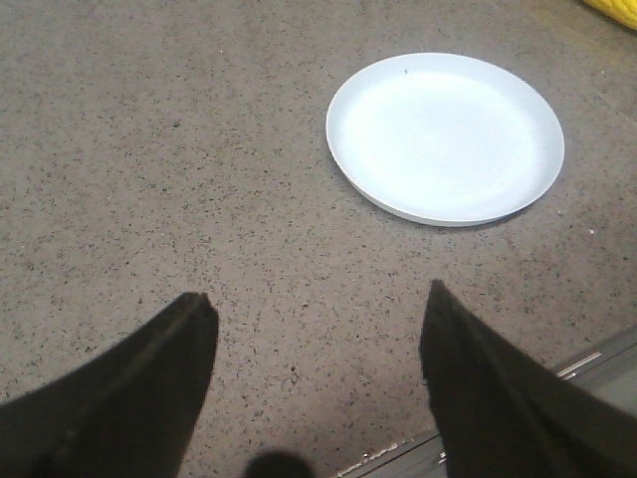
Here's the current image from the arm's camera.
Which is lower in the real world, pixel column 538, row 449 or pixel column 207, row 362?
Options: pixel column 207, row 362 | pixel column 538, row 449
pixel column 207, row 362

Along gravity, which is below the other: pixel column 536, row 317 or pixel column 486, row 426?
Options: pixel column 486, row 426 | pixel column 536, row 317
pixel column 536, row 317

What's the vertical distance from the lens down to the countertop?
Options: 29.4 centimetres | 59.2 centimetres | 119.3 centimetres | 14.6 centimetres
29.4 centimetres

